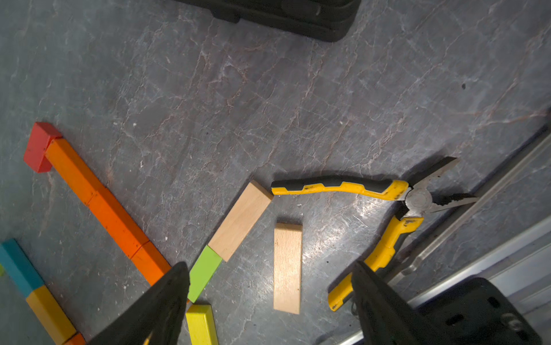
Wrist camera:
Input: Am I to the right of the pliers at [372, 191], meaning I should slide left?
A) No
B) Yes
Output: A
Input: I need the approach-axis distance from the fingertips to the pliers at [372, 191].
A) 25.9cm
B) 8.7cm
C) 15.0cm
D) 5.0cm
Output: B
